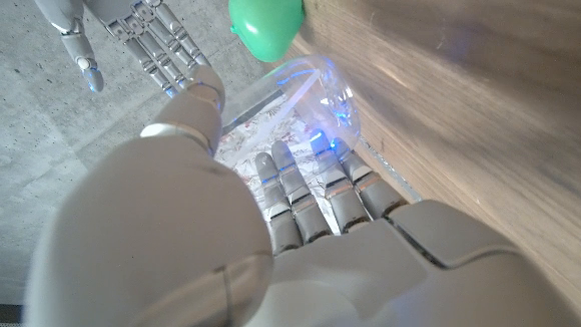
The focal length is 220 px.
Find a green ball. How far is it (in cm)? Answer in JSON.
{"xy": [266, 22], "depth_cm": 22.2}
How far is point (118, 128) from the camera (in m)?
0.797
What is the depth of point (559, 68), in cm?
8.0
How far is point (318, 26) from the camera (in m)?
0.237
